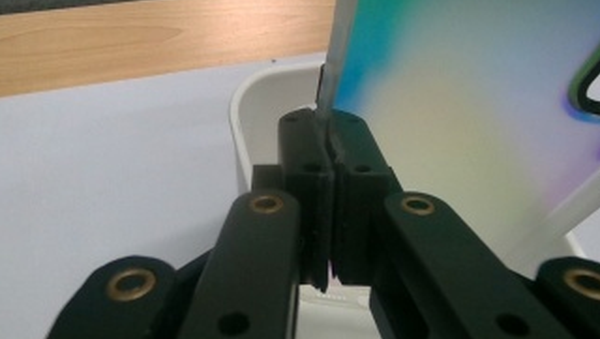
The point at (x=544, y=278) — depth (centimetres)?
around 6.3 centimeters

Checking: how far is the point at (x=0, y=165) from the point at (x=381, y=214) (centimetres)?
around 21.9 centimeters

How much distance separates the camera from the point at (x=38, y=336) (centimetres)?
around 17.3 centimeters

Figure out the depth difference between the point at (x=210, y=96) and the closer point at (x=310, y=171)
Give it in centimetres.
around 16.2 centimeters

